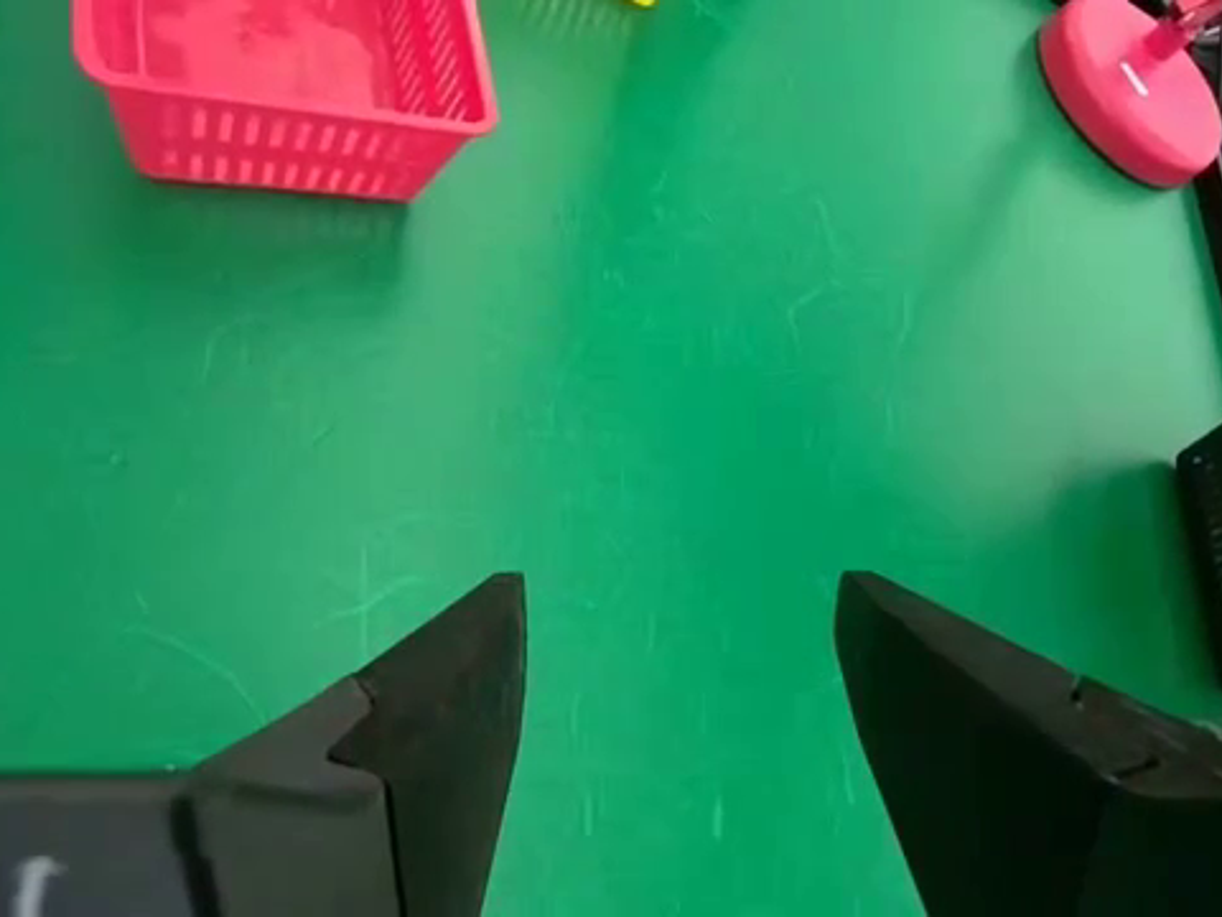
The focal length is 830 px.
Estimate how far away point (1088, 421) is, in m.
0.42
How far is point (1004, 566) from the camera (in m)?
0.36
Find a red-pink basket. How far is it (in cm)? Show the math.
Position in the image: (255, 103)
Edges: (110, 100), (495, 100)
Apparent size = 495 - 110 = 385 px
Real size ≈ 10.6 cm
Distance = focal length × real size / apparent size = 830 × 10.6 / 385 = 22.9 cm
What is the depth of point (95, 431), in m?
0.23
